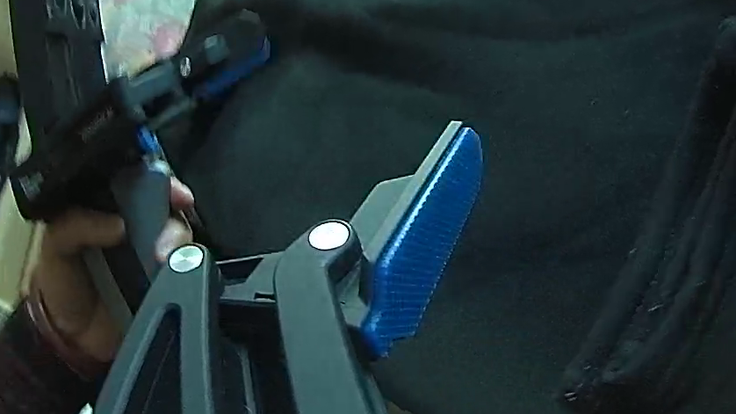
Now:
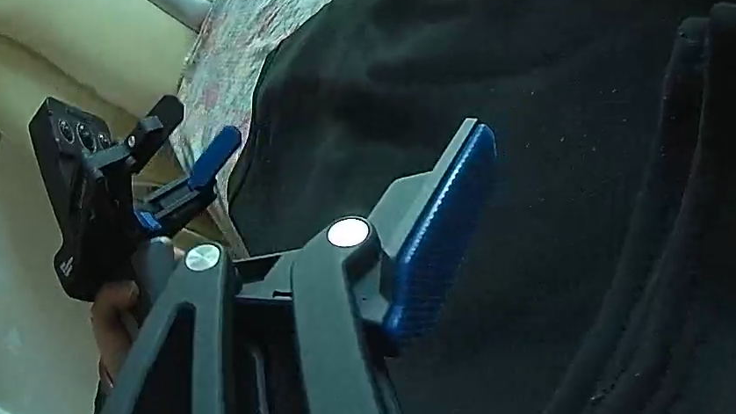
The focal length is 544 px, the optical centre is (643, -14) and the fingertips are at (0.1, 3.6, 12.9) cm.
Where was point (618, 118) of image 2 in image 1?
[650, 93]
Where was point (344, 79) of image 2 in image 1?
[333, 10]
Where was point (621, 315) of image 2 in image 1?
[655, 259]
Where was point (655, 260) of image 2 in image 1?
[685, 219]
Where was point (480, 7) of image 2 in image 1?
out of view
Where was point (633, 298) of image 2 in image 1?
[665, 246]
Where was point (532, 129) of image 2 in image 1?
[558, 89]
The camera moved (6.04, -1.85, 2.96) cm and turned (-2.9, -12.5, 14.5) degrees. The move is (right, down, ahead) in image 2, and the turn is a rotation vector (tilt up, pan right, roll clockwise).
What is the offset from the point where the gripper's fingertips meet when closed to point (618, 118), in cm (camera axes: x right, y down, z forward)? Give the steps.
Same point in image 1: (650, 93)
Lens distortion: small
Corrected for the turn = (650, 93) rotated by (2.9, 12.5, -14.5) degrees = (793, 47)
Parallax in x = 793 - 618 = 175 px
Pixels from centre = 793 - 643 = 150 px
Depth = (focal length × move right - pixels from centre × move ahead) / parallax = (544 × 6.04 - 150 × 2.96) / 175 = (3285.76 - 444) / 175 = 2841.76 / 175 = 16.2 cm
Right of the camera = (x - centre x) × depth / focal length = (618 - 643) × 16.2 / 544 = -0.7 cm
Down from the camera = (y - centre y) × depth / focal length = (118 - (-14)) × 16.2 / 544 = 3.9 cm
Offset = (right, down, depth) - fingertips = (-0.7, 3.9, 16.2) - (0.1, 3.6, 12.9) = (-0.8, 0.3, 3.3) cm
Between the fingers? no
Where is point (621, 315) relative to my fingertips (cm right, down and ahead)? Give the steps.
Same point in image 1: (655, 259)
Lens distortion: significant, but it mostly cancels in the depth
Corrected for the turn = (655, 259) rotated by (2.9, 12.5, -14.5) degrees = (840, 209)
Parallax in x = 840 - 621 = 219 px
Pixels from centre = 840 - 643 = 197 px
Depth = (focal length × move right - pixels from centre × move ahead) / parallax = (544 × 6.04 - 197 × 2.96) / 219 = (3285.76 - 583.12) / 219 = 2702.64 / 219 = 12.3 cm
Right of the camera ≈ -0.6 cm
Down from the camera ≈ 8.5 cm
Offset = (right, down, depth) - fingertips = (-0.6, 8.5, 12.3) - (0.1, 3.6, 12.9) = (-0.7, 4.9, -0.6) cm
Between the fingers? no
